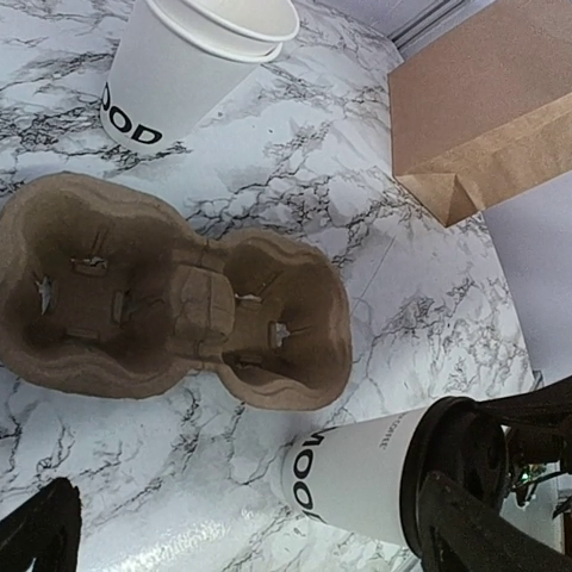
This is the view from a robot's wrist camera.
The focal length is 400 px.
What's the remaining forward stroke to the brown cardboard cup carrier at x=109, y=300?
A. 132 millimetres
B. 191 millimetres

A.

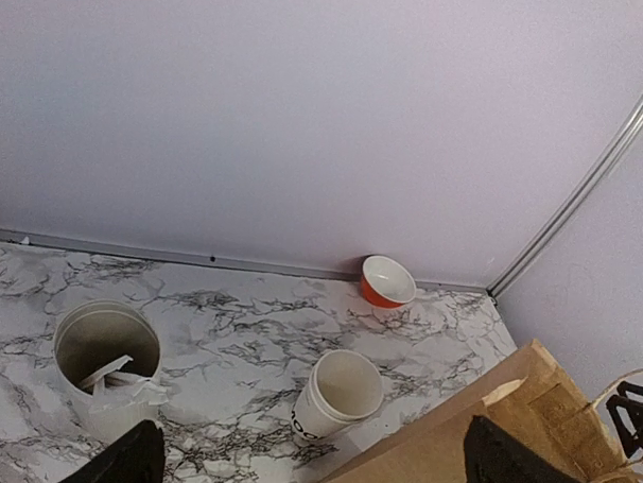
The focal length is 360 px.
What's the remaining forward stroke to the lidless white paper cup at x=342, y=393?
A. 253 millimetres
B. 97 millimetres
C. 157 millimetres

A.

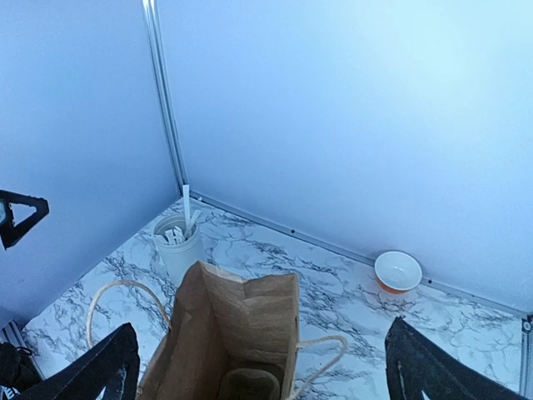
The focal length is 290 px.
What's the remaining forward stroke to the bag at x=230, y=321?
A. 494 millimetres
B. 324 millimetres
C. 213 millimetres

C.

